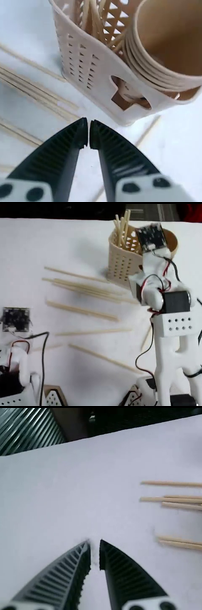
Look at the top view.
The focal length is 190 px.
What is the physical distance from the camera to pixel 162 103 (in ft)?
0.51

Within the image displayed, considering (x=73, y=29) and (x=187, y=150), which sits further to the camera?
(x=187, y=150)

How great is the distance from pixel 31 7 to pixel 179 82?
1.023 feet

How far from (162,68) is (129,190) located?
81 millimetres

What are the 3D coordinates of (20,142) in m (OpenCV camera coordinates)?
(-0.114, 0.058, 0.272)

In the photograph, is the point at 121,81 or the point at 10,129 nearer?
the point at 121,81

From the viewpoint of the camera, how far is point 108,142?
111mm

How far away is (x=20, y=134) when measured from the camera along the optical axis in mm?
274

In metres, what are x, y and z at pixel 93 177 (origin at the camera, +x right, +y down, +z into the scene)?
(-0.010, 0.109, 0.269)

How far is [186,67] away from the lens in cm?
18.0

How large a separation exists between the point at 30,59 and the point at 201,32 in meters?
0.25

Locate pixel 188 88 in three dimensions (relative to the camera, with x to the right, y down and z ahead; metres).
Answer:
(0.064, -0.009, 0.140)

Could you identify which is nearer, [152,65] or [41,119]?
[152,65]

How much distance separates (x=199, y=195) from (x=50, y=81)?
281mm

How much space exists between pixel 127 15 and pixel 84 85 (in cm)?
11.1

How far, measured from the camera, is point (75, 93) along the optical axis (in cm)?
30.0

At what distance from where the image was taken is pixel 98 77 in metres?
0.21

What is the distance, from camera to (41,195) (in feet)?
0.23

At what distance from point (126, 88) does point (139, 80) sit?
47mm

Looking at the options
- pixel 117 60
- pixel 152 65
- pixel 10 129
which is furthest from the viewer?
pixel 10 129

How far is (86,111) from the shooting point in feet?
0.97

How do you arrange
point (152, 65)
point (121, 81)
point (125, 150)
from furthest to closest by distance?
point (121, 81) > point (152, 65) > point (125, 150)

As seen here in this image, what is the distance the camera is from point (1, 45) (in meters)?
0.31
